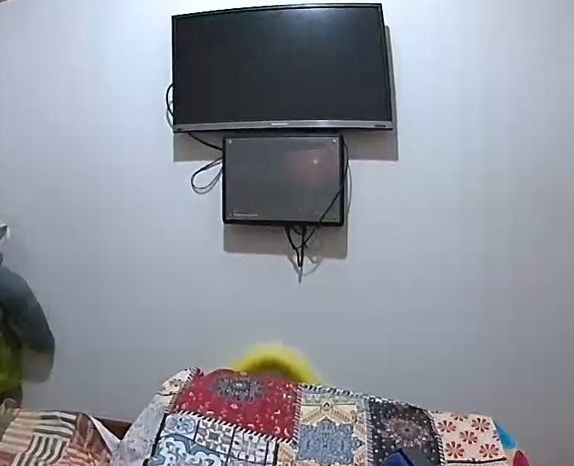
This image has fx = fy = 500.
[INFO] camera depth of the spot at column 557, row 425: 5.3 feet
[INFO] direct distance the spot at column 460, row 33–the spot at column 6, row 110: 5.9 feet
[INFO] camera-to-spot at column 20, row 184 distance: 6.0 feet
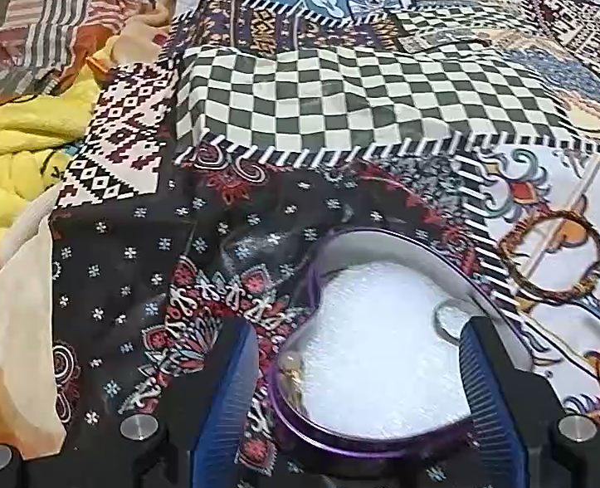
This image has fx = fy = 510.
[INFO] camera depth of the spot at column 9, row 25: 2.6 feet
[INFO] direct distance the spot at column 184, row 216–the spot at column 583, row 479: 0.7 feet
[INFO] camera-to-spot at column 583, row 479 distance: 0.2 feet
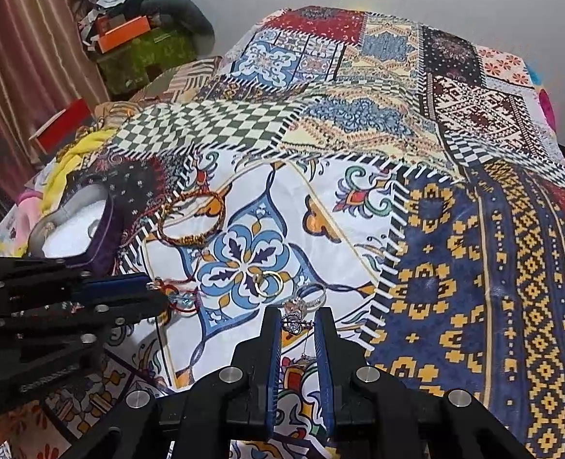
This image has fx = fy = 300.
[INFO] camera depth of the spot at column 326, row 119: 1.0 feet
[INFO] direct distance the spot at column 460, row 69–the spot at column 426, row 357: 2.1 feet
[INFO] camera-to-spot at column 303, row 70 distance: 1.8 feet
